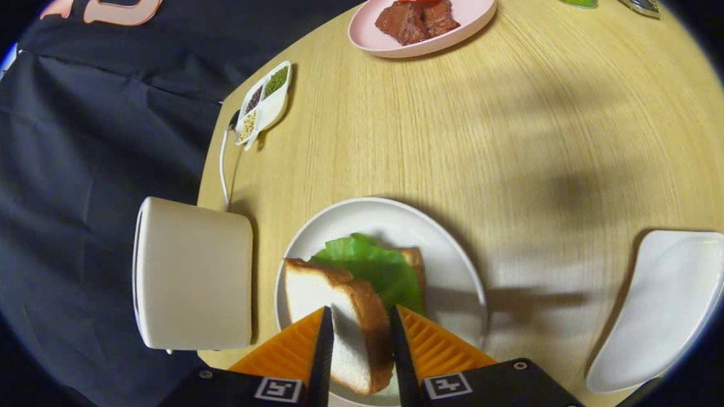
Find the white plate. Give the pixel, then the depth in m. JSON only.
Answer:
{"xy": [456, 256], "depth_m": 0.170}

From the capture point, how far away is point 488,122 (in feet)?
0.62

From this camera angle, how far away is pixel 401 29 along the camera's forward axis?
0.24 metres

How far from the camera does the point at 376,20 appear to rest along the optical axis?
0.29m

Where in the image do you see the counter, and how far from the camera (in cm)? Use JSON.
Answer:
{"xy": [522, 125], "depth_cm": 17.2}

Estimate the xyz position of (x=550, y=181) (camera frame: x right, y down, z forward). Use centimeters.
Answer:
(12.9, -1.7, 15.1)

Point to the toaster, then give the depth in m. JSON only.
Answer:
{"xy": [195, 272], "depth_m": 0.256}

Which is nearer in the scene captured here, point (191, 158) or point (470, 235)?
point (470, 235)

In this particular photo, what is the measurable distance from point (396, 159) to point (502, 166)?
9.6cm

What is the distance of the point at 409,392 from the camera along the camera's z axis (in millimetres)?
69

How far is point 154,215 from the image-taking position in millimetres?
230

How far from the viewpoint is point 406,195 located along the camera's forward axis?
0.731ft

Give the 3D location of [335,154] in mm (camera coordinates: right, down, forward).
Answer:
(-30, -62, 292)

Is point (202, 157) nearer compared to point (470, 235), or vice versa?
point (470, 235)

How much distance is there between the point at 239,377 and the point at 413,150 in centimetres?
22.1

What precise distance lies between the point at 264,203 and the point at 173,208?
0.431ft

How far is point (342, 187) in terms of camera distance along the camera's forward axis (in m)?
0.27

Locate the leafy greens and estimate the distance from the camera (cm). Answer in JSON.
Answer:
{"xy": [370, 264], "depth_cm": 19.7}

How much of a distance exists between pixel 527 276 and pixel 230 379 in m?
0.17

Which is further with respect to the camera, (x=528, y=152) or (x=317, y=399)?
(x=528, y=152)

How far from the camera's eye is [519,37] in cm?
18.0
